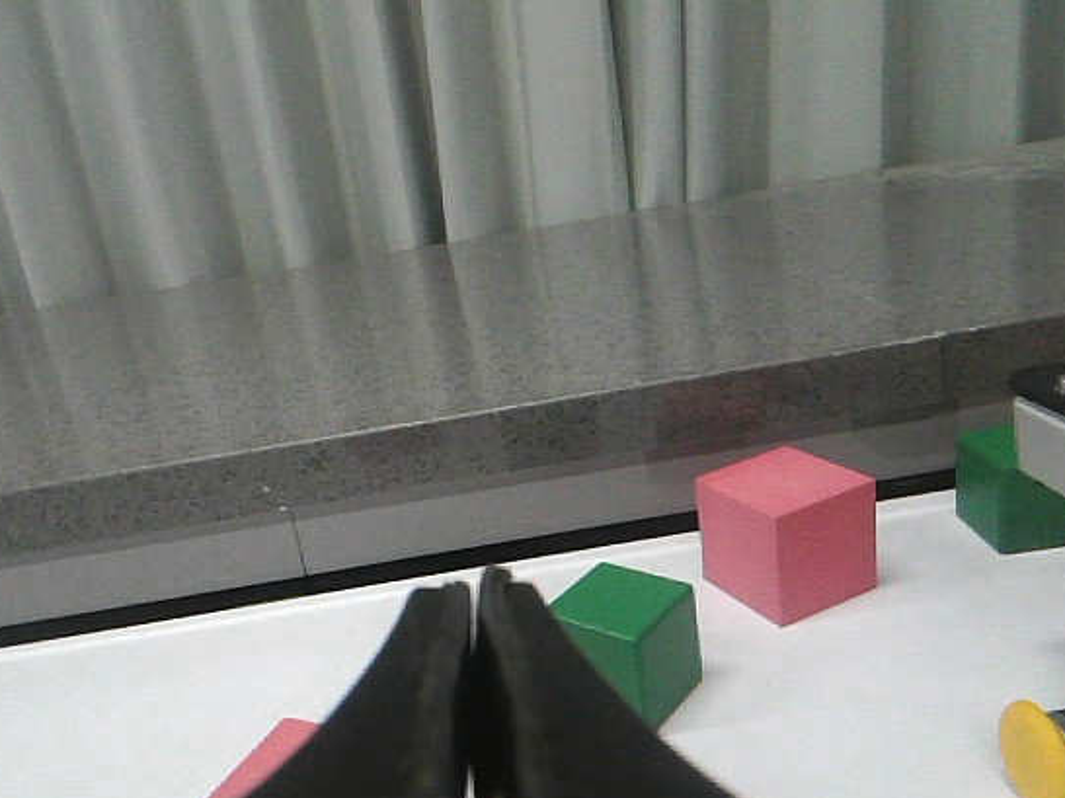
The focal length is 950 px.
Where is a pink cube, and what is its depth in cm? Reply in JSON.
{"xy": [788, 518], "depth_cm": 44.5}
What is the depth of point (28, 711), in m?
0.502
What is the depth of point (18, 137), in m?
1.058
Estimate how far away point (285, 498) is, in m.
0.545
